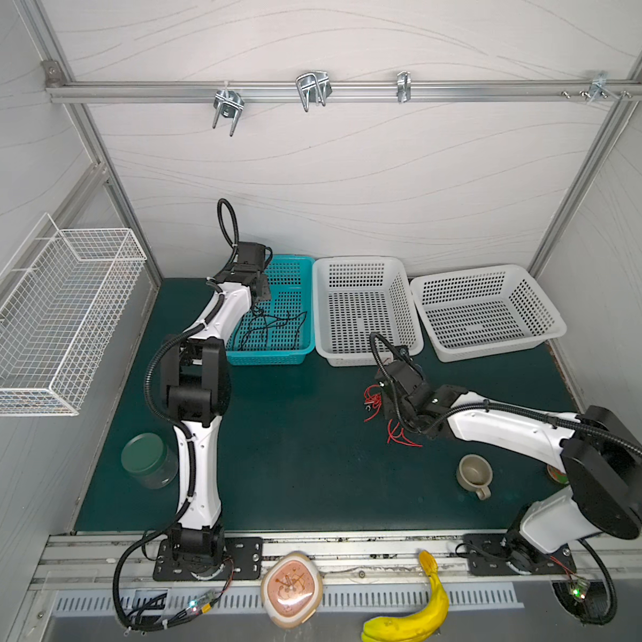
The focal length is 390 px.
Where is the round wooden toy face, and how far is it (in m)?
(292, 577), 0.708 m
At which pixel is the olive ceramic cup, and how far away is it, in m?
(474, 472), 0.855 m
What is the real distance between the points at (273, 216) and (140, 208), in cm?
36.3
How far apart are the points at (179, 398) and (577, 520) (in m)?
0.588
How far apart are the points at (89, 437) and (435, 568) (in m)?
0.793
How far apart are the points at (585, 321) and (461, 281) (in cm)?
32.8
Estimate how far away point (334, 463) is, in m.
0.878
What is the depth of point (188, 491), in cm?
63.2
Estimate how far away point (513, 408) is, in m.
0.565
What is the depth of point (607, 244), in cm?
94.8
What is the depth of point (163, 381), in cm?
59.8
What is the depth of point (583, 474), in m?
0.445
